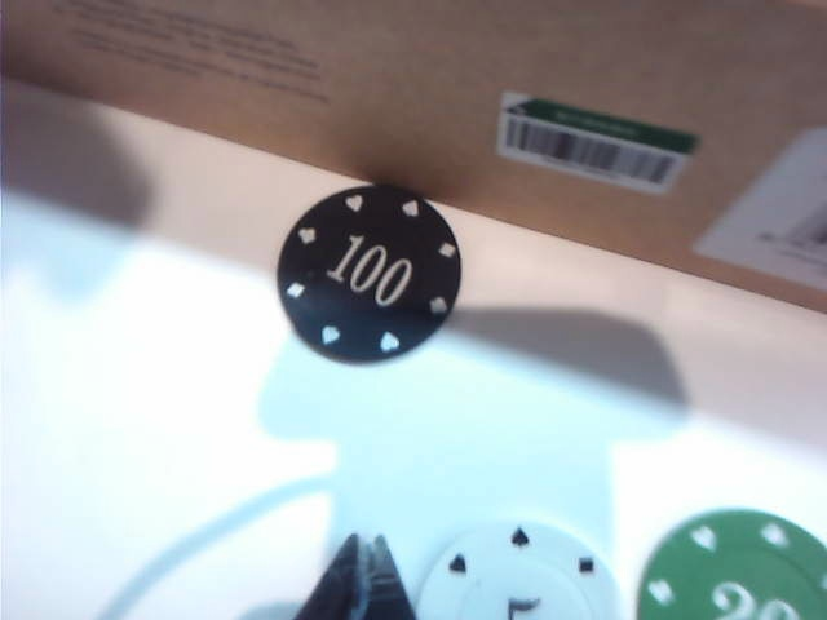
I'm curious how wide the black chip at 368,264 is. Use a full sentence.

To grasp the black chip at 368,264, the gripper must open about 3.8 cm.

Checking: how far is the green chip at 733,565 from my camera right now? Use a full sentence.

The z-distance from the camera to the green chip at 733,565 is 10.6 cm.

In the actual world, the green chip at 733,565 is how far from the black chip at 368,264? Use a full sentence.

The distance separating the green chip at 733,565 and the black chip at 368,264 is roughly 8.9 cm.

